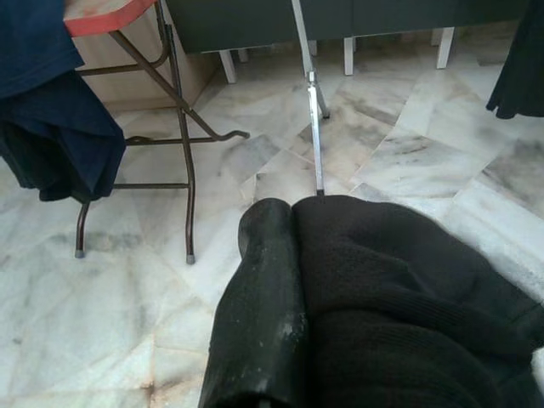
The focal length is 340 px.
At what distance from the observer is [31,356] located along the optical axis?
0.877 meters

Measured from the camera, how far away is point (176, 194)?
1193 mm

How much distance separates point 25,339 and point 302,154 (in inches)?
39.12

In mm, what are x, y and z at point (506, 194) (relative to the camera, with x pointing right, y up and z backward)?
(650, 33, -942)

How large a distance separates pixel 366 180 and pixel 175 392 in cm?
78.2

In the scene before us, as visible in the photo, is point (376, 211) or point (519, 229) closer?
point (376, 211)

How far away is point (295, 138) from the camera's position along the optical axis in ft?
4.224

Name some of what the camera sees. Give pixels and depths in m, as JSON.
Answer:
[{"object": "black garment", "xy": [399, 297], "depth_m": 0.066}]

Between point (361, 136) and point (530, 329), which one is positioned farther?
point (361, 136)

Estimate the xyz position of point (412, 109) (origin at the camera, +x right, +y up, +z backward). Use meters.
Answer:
(0.529, 0.366, -1.280)

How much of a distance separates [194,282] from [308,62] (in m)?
0.688

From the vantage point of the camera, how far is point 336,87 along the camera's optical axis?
1.490 m

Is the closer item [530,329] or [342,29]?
[530,329]

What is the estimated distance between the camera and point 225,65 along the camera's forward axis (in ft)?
5.229

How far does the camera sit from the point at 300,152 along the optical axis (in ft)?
4.030

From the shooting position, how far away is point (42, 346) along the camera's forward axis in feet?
2.919

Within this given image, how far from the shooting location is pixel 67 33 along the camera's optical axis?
1.441 feet

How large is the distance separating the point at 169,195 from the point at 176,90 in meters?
0.404
